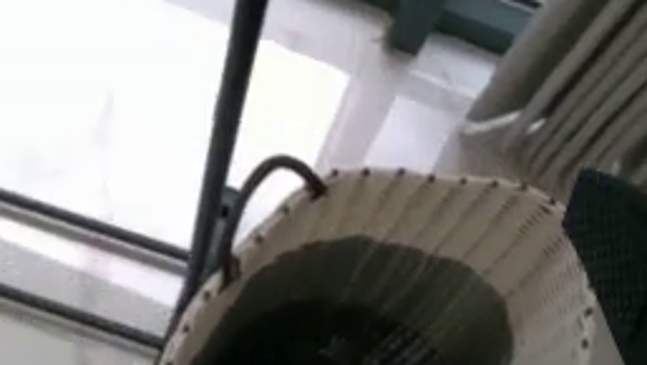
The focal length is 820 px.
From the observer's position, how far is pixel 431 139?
4.723ft

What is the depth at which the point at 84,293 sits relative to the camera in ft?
3.830

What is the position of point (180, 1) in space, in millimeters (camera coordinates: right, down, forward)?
(-261, -326, 1457)

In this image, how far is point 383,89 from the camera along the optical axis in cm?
146.6

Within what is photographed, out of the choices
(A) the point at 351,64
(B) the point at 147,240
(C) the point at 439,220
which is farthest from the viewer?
(A) the point at 351,64

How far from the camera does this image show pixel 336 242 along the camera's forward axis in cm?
96.3

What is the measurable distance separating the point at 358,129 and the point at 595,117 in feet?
1.192

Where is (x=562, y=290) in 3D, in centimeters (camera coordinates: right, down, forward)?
(24.2, 11.3, 88.8)

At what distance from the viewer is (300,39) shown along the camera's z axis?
1.477 m

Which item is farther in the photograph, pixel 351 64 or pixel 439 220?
pixel 351 64

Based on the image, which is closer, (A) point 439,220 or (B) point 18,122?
(A) point 439,220

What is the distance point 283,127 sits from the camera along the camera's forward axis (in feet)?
4.536

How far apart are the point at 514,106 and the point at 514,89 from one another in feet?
0.187

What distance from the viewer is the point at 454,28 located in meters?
1.537

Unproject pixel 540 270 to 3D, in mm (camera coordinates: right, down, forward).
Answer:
(230, 97, 933)

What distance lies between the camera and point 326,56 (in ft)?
4.827

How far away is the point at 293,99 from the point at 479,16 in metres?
0.376

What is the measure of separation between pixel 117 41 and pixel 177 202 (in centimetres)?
32.6

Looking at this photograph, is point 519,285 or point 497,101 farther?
point 497,101

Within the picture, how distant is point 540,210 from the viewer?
90.3 cm

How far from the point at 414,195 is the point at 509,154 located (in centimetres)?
60.9

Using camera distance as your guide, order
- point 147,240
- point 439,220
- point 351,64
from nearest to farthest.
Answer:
1. point 439,220
2. point 147,240
3. point 351,64

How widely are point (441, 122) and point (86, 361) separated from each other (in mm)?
728
